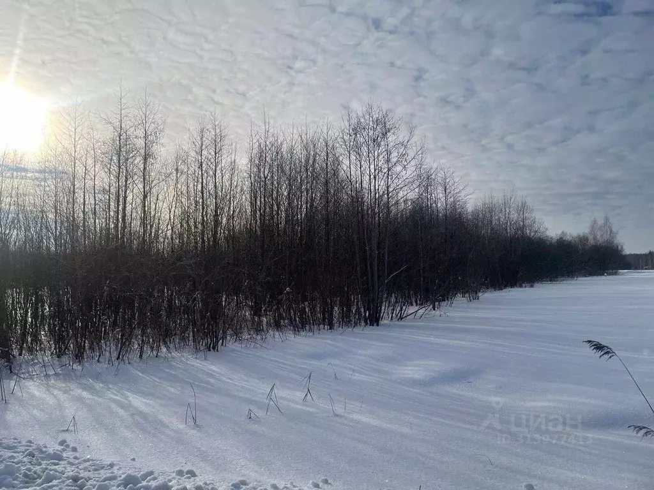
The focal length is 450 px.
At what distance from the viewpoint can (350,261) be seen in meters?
10.6

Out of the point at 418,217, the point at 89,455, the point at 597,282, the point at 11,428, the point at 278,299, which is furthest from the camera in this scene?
the point at 597,282

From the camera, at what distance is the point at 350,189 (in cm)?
1049

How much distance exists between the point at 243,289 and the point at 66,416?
4.79m

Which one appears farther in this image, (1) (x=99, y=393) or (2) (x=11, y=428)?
(1) (x=99, y=393)

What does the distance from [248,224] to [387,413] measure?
354 inches

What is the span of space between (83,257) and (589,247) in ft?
176

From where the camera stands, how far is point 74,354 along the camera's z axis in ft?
20.6

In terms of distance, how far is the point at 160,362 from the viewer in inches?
248

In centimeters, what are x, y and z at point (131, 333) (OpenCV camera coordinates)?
(-284, 128, 649)

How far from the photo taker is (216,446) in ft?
10.6

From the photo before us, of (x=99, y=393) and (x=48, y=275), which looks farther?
(x=48, y=275)

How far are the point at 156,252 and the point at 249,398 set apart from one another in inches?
152

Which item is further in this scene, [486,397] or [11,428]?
[486,397]

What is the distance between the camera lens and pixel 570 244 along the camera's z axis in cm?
4247

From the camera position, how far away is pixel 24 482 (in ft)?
8.62

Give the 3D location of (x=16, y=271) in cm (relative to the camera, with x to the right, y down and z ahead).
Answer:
(-461, 39, 664)

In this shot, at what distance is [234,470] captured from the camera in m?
2.83

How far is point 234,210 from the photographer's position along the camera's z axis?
1057 cm

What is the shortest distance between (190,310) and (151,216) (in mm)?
3326

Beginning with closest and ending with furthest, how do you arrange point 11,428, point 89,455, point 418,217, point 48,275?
point 89,455
point 11,428
point 48,275
point 418,217

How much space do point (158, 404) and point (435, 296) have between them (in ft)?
33.1

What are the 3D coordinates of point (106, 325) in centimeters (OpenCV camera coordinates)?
(-329, 120, 666)
